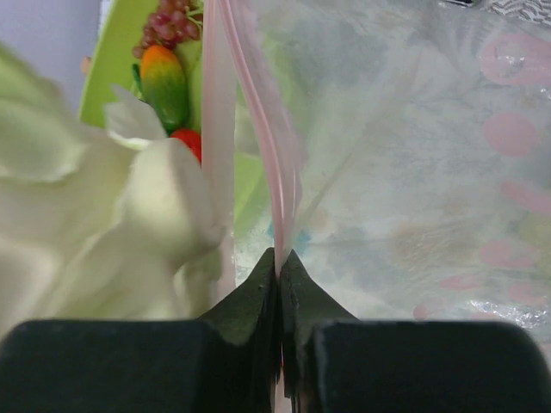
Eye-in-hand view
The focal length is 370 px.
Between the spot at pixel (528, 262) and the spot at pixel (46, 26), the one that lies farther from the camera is the spot at pixel (46, 26).
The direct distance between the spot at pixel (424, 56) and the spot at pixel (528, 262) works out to 20.3 cm.
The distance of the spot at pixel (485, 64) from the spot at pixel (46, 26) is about 74.7 cm.
